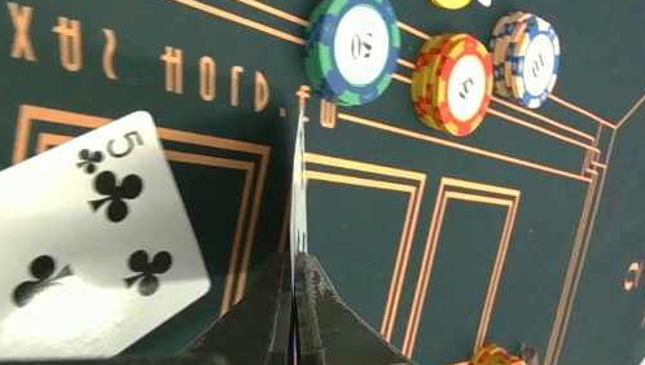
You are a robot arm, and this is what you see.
Of the spot at x=267, y=119 and the spot at x=124, y=233, the one in front from the camera's view is the spot at x=124, y=233.
In this photo, of the spot at x=96, y=286 and the spot at x=367, y=114, the more distant one is the spot at x=367, y=114.
The depth of the spot at x=463, y=146 is 27.0 centimetres.
Of the spot at x=504, y=40 and the spot at x=96, y=130, nearest the camera position is the spot at x=96, y=130.
The spot at x=124, y=233 and the spot at x=463, y=146 are 17.0 centimetres apart.
